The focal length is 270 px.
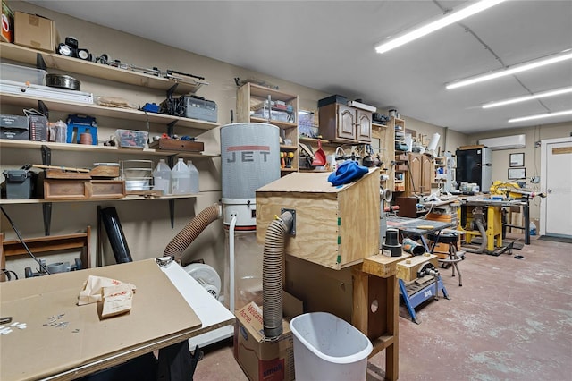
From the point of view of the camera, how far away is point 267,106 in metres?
3.18

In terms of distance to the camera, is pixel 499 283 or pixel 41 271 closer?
pixel 41 271

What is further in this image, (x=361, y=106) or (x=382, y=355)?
(x=361, y=106)

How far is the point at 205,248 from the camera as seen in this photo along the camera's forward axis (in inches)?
118

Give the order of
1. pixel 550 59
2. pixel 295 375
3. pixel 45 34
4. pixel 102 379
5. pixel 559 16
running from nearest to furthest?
pixel 102 379 < pixel 295 375 < pixel 45 34 < pixel 559 16 < pixel 550 59

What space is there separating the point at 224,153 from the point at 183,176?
50 cm

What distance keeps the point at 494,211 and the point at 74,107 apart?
240 inches

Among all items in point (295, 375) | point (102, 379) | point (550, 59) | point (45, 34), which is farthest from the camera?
point (550, 59)

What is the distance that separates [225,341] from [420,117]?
6.08 meters

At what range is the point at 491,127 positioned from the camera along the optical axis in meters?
7.33

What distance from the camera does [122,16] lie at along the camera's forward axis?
230 centimetres

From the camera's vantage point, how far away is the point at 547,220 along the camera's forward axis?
22.2ft

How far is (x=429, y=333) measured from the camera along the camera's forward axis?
2338 millimetres

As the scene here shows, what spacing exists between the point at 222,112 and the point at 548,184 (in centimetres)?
827

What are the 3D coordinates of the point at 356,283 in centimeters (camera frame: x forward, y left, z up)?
(156, -41, -55)

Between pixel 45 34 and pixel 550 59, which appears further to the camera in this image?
pixel 550 59

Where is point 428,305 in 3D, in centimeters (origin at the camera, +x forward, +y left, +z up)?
(288, -154, -124)

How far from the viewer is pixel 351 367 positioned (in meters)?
1.30

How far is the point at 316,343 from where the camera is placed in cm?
169

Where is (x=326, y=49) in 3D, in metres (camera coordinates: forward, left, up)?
(2.94, -0.45, 1.56)

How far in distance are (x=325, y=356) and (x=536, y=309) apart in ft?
9.03

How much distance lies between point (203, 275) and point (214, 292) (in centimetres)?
18

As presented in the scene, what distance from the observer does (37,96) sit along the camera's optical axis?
1896 millimetres
